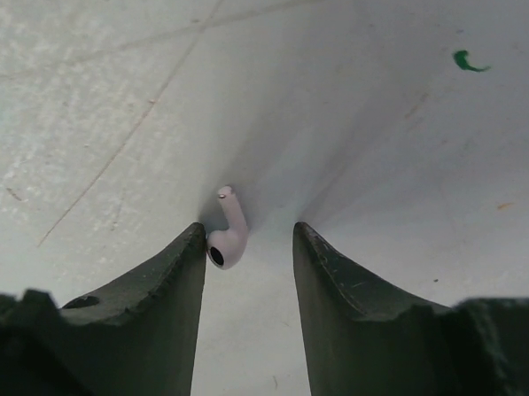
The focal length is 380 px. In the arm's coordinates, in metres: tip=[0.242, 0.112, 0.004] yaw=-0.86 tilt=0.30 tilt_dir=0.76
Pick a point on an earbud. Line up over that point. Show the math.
Earbud: pixel (226, 241)
Going straight down, the gripper lands at: (247, 229)
Error right in the picture ≈ -0.008 m
Error up in the picture ≈ -0.001 m
Picture right, in the arm's axes = (cos(yaw), sin(yaw)) = (cos(-0.86), sin(-0.86)) = (0.652, -0.758)
Picture up, in the arm's axes = (-sin(yaw), cos(yaw)) = (0.758, 0.652)
Move = error right × picture right + error up × picture up = -0.008 × (0.652, -0.758) + (-0.001) × (0.758, 0.652) = (-0.006, 0.005) m
Target = tip + move = (0.242, 0.112) + (-0.006, 0.005) = (0.236, 0.117) m
Length of the move = √((-0.006)² + 0.005²) = 0.008 m
Lined up before moving (within 0.02 m)? 0.008 < 0.02, so yes
